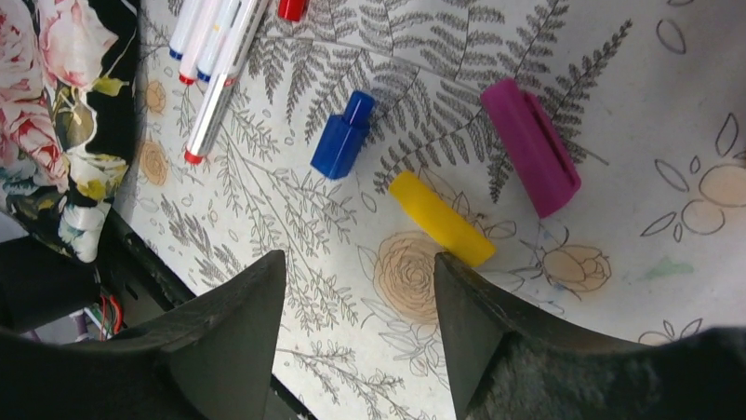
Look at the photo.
The fingertips would come level with the floral cloth at [20, 96] after a forward move of 11.3 centimeters.
The left/right displacement of the floral cloth at [20, 96] relative to the tool tip is 19.4 centimeters left.
